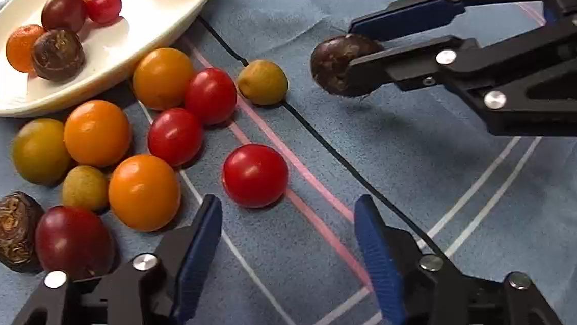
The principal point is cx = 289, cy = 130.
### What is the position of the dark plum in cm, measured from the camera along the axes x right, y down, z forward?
(-9.0, 4.9, 10.4)

